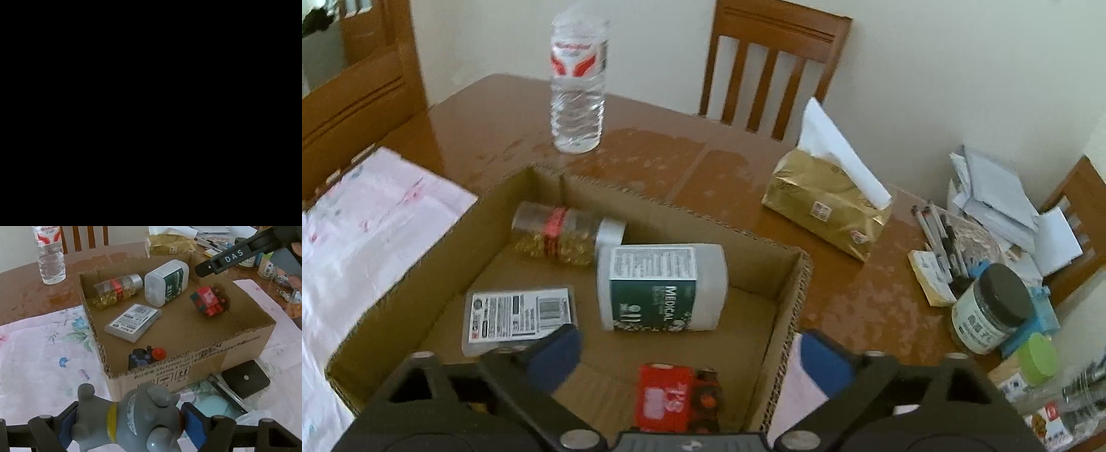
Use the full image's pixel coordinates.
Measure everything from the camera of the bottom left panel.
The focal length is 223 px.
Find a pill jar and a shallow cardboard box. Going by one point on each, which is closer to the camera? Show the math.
Pill jar: pixel (119, 289), depth ≈ 37.6 cm
Shallow cardboard box: pixel (239, 344), depth ≈ 26.7 cm
Depths: 26.7 < 37.6
Closer to the camera: shallow cardboard box
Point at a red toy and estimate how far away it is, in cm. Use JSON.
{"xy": [210, 300], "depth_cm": 34.6}
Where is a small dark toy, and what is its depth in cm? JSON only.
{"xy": [145, 357], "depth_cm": 28.2}
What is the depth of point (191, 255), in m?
0.429
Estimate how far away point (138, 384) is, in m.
0.241
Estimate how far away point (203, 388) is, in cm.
29.8
